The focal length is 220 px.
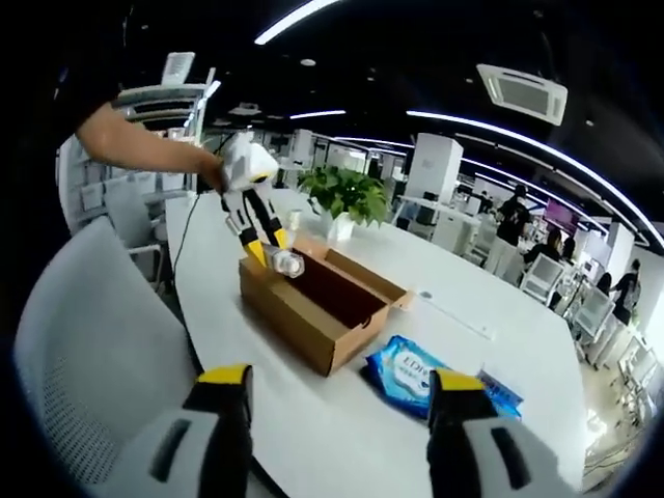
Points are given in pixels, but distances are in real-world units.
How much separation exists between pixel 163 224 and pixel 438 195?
5676mm

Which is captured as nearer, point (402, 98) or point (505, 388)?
point (505, 388)

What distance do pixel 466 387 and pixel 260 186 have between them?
1.143 feet

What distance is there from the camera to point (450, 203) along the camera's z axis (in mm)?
4882

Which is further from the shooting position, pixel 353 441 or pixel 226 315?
pixel 226 315

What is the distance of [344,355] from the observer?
335 mm

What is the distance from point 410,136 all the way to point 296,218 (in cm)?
597.2

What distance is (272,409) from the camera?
0.843 feet

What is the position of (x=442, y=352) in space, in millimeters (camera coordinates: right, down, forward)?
(225, 189, 422)

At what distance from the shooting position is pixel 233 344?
1.130 ft

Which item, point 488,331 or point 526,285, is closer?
point 488,331

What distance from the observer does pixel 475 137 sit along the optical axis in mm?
3891

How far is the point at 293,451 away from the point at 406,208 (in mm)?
4674

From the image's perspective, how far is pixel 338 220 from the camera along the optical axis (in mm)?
857

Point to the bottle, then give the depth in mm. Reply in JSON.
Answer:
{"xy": [284, 263], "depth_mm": 302}

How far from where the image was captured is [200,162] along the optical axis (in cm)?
26.6

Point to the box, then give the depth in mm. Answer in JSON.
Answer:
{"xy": [311, 305], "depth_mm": 492}

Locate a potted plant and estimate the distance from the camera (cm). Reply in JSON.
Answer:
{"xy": [348, 192], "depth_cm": 78.2}

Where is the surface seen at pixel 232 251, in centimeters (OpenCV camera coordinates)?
(-35.5, -5.1, 65.5)

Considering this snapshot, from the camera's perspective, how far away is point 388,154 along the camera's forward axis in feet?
19.392
